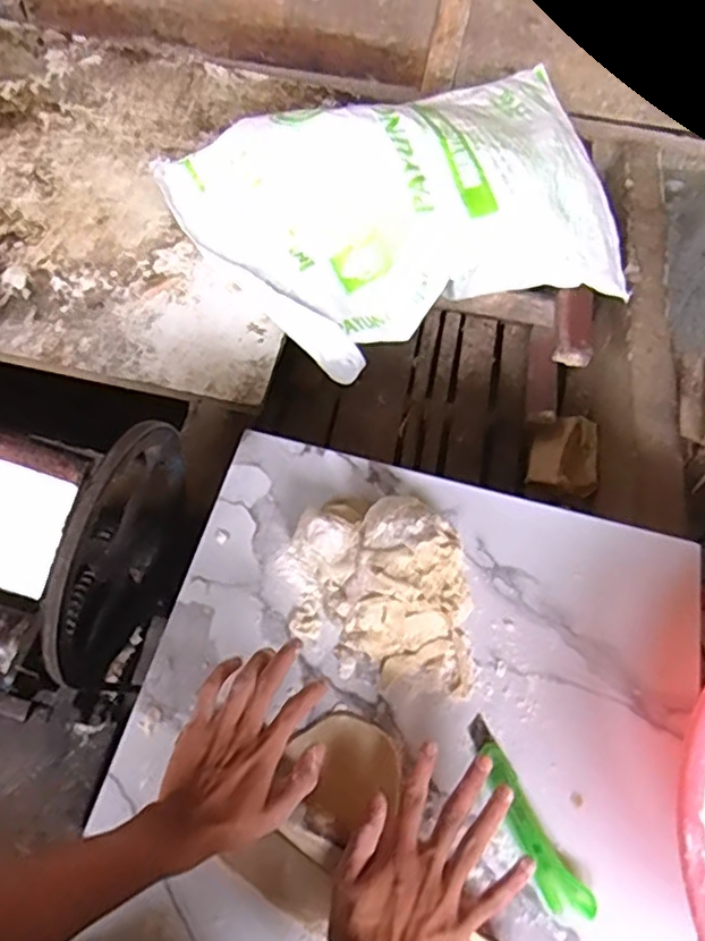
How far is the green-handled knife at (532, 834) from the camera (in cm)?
58.6
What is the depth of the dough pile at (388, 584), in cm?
65.0
